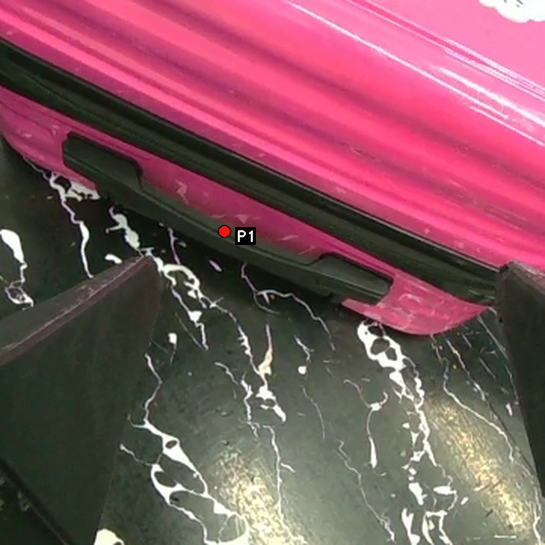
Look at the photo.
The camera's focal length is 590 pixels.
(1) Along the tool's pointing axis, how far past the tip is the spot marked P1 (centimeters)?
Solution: About 14.1 cm.
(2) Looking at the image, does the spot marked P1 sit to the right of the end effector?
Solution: No.
